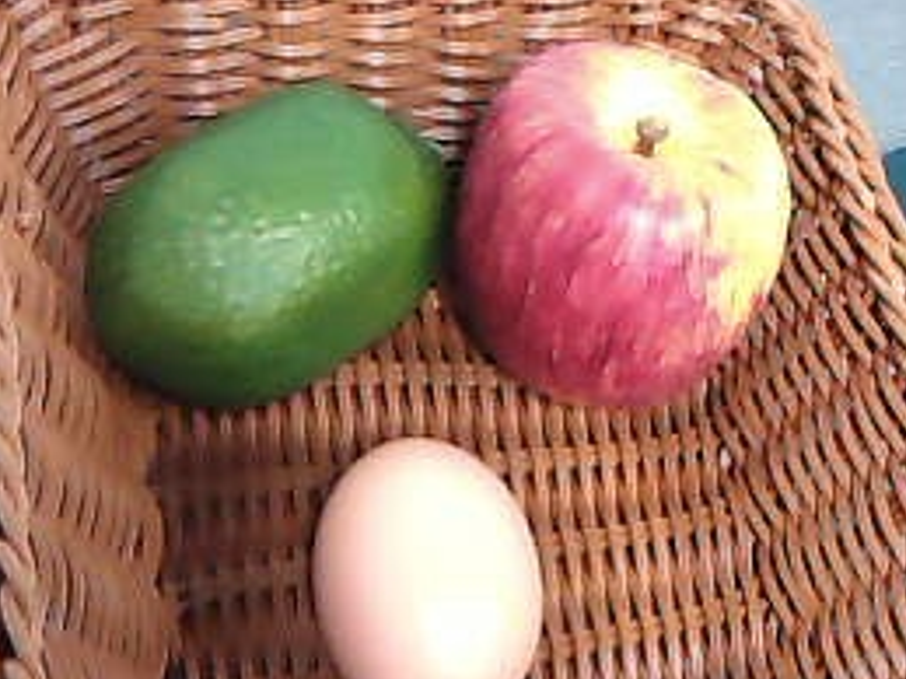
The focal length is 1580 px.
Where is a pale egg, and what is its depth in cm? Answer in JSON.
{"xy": [428, 586], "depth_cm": 29.6}
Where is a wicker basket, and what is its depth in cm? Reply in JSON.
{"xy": [50, 673], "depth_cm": 25.4}
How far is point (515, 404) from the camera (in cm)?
36.6
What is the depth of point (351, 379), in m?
0.356
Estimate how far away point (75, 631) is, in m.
0.270
